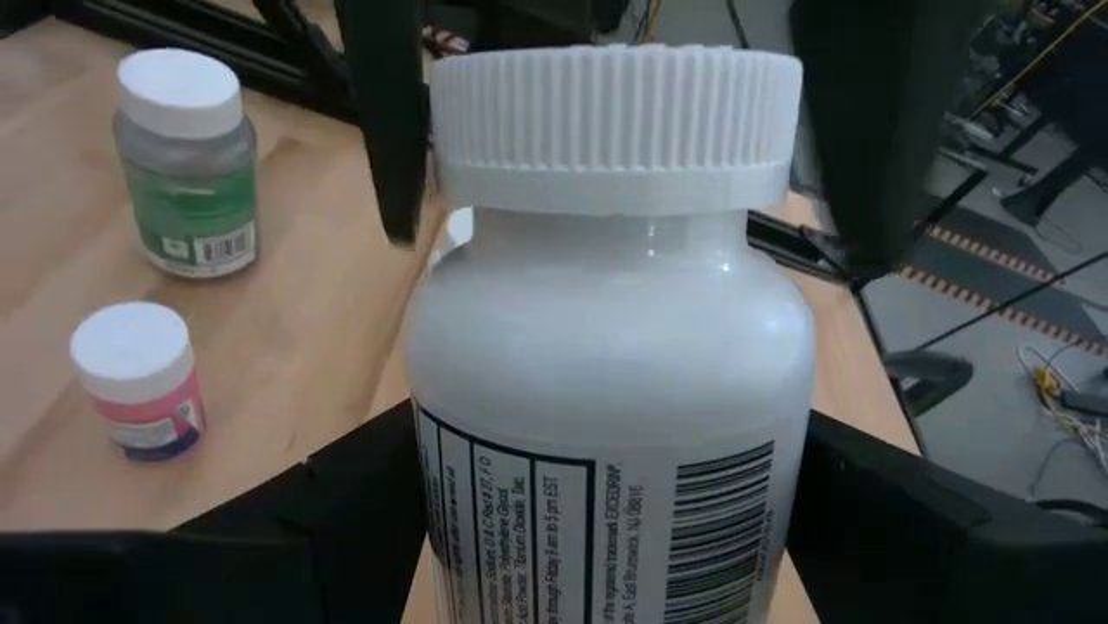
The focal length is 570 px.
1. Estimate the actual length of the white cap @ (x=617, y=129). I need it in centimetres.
4.7
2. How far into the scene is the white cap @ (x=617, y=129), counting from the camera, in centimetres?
6.2
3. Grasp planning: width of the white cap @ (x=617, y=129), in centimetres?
1.8
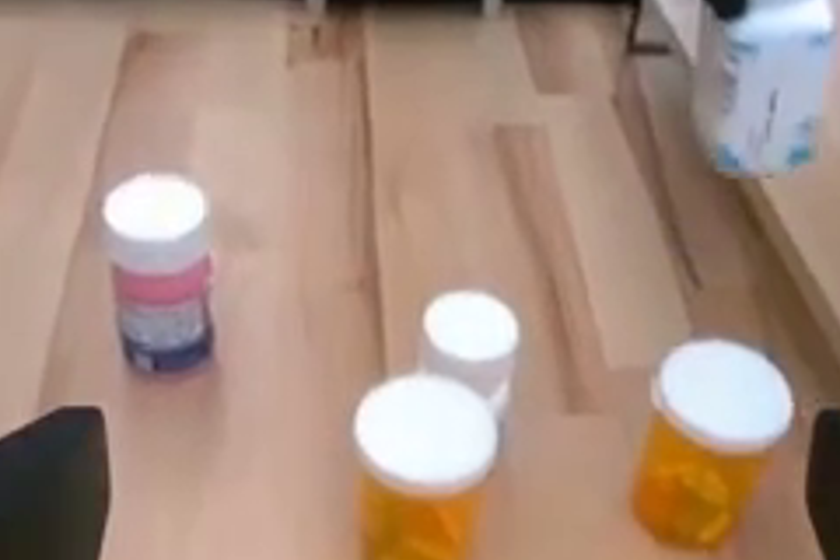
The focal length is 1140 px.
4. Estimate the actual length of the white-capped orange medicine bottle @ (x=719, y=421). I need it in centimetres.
7.5
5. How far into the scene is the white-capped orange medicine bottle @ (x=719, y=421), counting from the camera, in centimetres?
37.2
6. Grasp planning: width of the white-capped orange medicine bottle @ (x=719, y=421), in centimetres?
3.9
